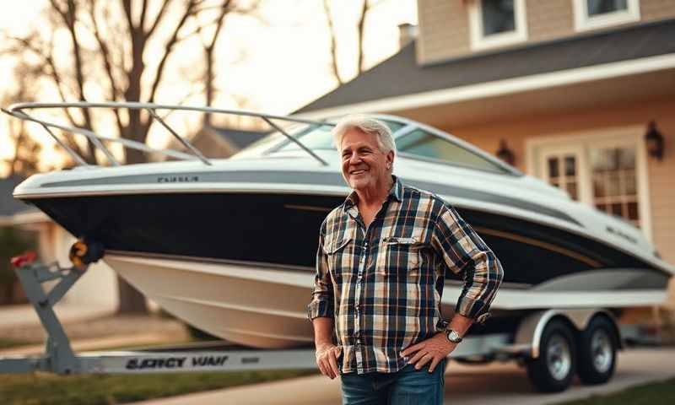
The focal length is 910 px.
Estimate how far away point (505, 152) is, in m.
12.797
